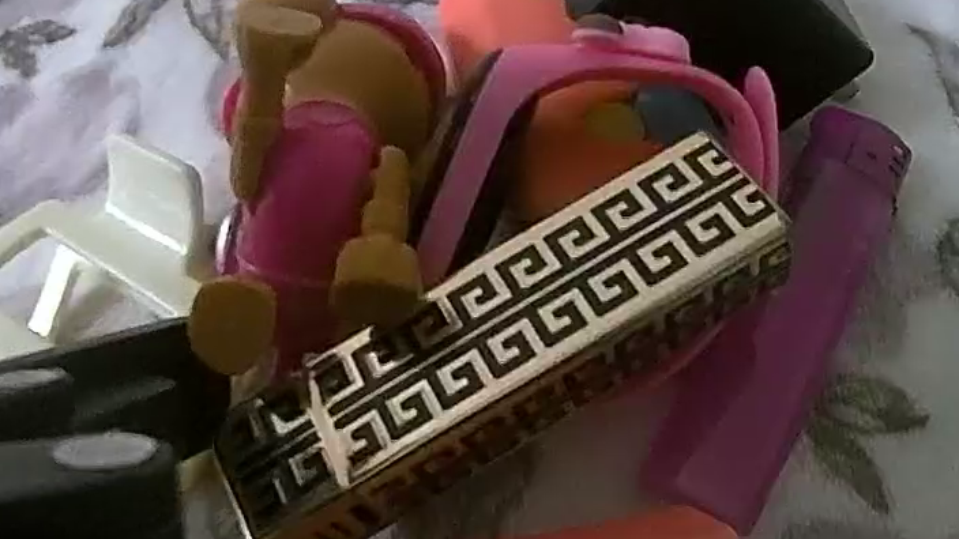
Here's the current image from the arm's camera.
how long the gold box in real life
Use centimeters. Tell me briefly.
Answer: close to 7.8cm
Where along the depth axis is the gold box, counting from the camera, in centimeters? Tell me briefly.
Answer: Maybe 10.3cm.
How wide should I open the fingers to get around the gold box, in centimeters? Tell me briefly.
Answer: The gold box: about 2.3cm.
